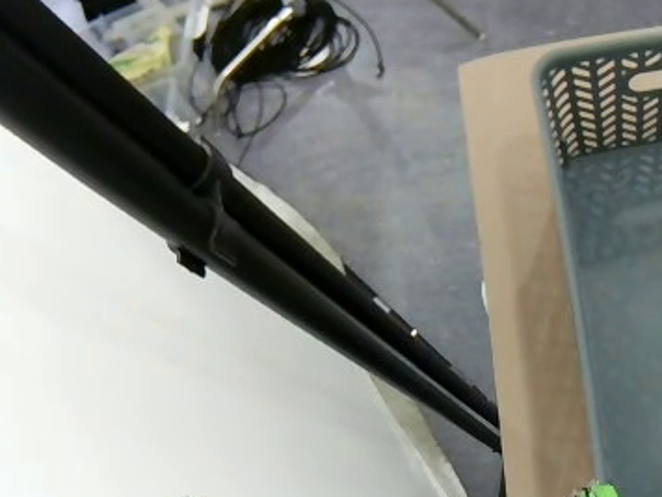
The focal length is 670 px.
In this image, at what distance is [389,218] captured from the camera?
5.242 feet

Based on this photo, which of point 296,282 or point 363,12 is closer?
point 296,282

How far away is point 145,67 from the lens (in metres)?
1.965

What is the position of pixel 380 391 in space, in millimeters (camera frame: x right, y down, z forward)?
(102, 302, 1404)

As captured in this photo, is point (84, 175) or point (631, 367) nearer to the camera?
point (84, 175)

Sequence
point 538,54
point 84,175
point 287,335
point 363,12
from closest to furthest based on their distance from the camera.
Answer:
point 84,175 → point 538,54 → point 287,335 → point 363,12

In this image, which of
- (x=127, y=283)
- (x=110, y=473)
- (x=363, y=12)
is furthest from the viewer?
(x=363, y=12)

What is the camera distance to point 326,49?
1.881m

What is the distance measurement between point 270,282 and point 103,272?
0.361 m

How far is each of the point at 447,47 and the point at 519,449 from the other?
1446 mm

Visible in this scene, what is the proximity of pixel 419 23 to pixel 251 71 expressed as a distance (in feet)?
1.651

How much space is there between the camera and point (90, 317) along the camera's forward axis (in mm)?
599

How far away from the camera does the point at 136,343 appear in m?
0.647

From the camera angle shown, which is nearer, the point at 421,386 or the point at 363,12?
the point at 421,386

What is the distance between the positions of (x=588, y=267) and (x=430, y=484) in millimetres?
895

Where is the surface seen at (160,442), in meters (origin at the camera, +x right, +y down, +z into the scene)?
(-0.154, 0.167, 0.571)

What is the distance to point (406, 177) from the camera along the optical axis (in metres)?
1.620

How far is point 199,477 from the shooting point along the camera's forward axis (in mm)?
587

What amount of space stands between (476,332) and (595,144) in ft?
3.130

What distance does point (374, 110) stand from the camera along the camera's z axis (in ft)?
5.692

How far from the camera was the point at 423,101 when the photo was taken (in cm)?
168.4

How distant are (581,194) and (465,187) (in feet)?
3.436

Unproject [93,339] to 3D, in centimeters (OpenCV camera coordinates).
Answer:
(-21.6, 7.7, 58.3)
